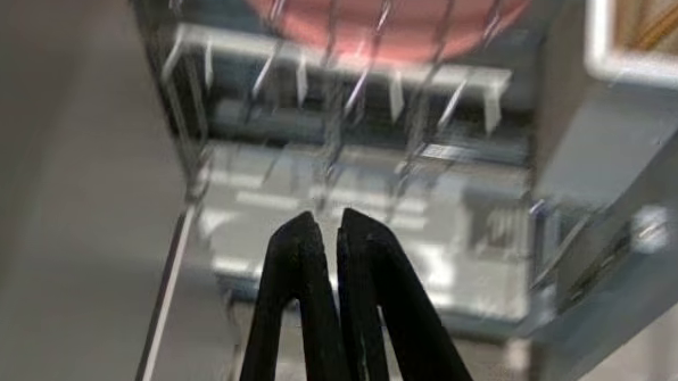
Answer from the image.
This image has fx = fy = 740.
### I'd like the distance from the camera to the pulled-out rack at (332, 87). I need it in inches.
21.9

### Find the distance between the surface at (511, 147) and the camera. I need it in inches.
22.8

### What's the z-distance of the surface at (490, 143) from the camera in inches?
22.9

